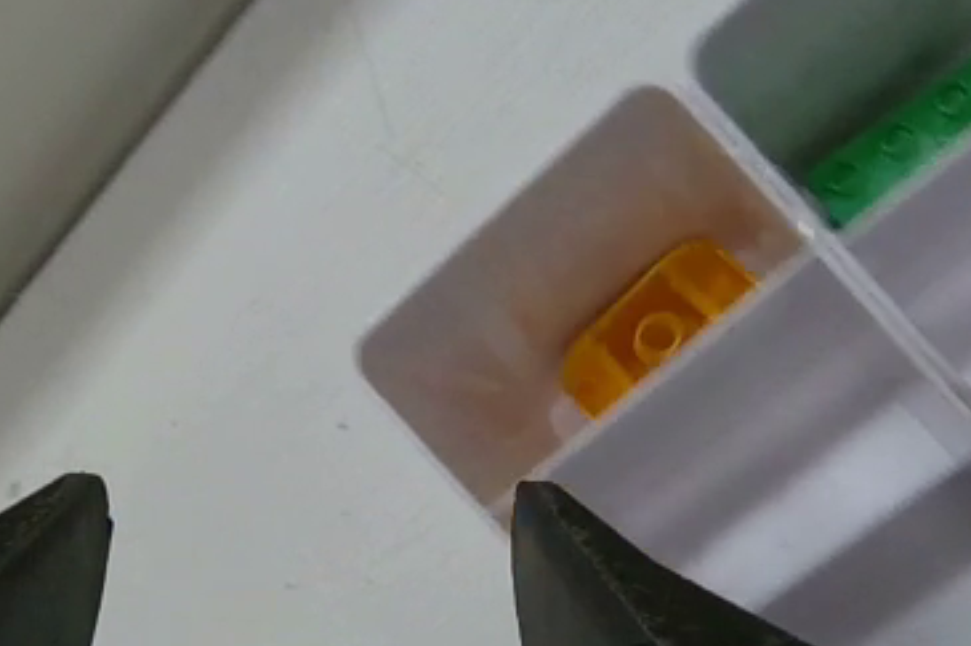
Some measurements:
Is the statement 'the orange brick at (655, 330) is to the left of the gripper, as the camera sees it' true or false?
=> false
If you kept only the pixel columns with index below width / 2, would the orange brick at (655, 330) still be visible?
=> no
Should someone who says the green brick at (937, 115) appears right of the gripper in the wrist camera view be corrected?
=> no
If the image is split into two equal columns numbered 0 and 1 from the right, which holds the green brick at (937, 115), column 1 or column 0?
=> column 0
